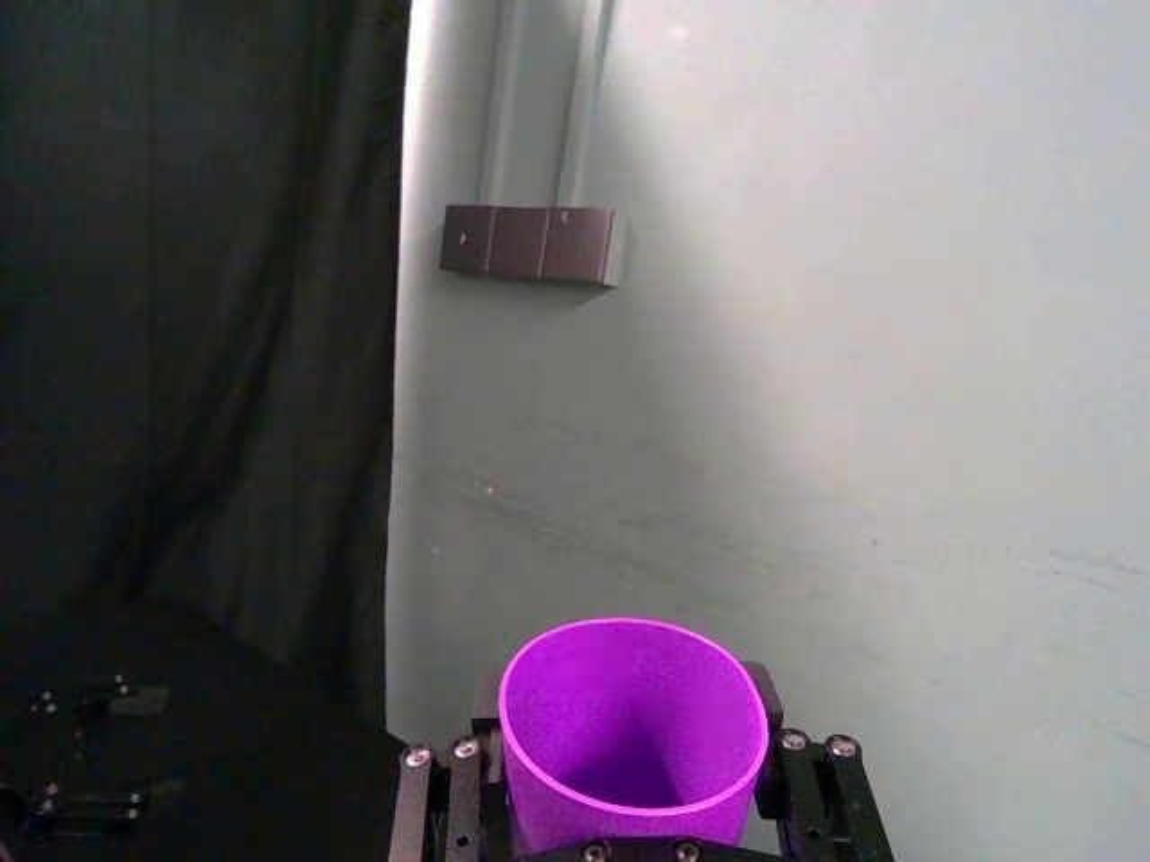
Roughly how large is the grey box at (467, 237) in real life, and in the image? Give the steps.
Physical size ≈ 8.8 cm
Endpoints: (463, 271), (471, 205)
Size in pixels = √((471 − 463)² + (271 − 205)²) = 66 px
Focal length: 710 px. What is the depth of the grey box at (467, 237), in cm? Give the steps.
Depth = focal length × physical size ÷ size in pixels = 710 × 8.8 ÷ 66 = 94.7 cm
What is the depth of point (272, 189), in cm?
88.1
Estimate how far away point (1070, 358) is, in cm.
61.8
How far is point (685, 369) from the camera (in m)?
0.814
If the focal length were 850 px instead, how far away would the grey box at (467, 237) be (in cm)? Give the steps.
Depth = focal length × physical size ÷ size in pixels = 850 × 8.8 ÷ 66 = 113.3 cm
